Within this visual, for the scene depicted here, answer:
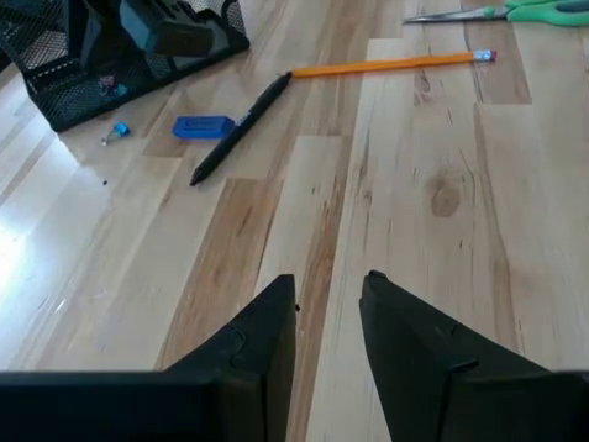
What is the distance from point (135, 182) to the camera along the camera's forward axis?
0.30m

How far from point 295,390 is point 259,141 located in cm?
18.9

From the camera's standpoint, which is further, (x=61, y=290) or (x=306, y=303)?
(x=61, y=290)

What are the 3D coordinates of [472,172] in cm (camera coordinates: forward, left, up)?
(26.4, -11.8, 3.2)

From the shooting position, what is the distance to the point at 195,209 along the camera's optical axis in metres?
0.28

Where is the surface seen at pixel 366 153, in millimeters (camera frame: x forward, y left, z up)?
(288, -51, 48)

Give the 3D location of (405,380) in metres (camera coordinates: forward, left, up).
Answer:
(0.075, -0.021, -0.030)

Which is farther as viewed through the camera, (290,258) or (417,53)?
(417,53)

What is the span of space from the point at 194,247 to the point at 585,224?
235 mm

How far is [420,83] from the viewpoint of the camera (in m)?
0.33

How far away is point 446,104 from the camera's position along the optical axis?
310 millimetres

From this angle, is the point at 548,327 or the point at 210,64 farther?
the point at 210,64

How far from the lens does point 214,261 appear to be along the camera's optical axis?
24.9cm

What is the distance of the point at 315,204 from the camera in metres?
0.27

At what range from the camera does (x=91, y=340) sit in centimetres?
22.6

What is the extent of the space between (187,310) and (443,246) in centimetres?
15.3

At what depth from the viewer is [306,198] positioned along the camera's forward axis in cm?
27.0

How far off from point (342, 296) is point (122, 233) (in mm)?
156

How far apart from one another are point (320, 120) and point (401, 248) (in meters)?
0.13

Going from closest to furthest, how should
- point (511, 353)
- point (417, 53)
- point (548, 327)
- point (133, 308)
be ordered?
point (511, 353), point (548, 327), point (133, 308), point (417, 53)

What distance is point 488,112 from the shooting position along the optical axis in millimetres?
297

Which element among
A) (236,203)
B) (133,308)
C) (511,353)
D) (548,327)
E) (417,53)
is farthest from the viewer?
(417,53)

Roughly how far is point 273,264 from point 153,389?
20.7 cm
